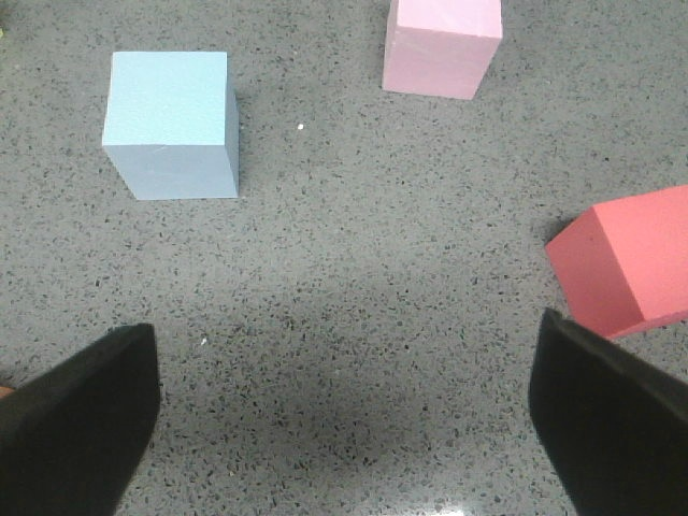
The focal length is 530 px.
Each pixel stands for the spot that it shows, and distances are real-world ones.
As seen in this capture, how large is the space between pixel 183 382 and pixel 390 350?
0.112m

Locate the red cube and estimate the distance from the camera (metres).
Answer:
(624, 269), 0.256 metres

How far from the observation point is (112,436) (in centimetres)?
8.2

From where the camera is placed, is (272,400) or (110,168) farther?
(110,168)

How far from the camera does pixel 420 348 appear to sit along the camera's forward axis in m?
0.294

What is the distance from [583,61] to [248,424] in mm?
331

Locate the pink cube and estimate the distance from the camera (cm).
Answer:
[443, 44], 31.6 cm

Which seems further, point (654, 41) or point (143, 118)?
point (654, 41)

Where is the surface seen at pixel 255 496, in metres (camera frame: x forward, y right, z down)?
(0.260, -0.044, 0.128)

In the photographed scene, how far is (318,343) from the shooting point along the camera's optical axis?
0.291 meters

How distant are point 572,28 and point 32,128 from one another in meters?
0.377

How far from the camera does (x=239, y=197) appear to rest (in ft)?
1.059

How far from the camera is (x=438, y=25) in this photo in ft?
1.009

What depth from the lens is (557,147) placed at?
35.1 cm

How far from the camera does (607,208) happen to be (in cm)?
26.8

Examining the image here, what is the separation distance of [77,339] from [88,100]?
15.5 cm

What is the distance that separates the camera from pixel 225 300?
0.296 metres

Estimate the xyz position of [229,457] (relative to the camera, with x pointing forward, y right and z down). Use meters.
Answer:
(0.266, -0.058, 0.112)

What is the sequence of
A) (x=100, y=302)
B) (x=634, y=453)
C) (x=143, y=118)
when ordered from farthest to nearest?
(x=100, y=302), (x=143, y=118), (x=634, y=453)
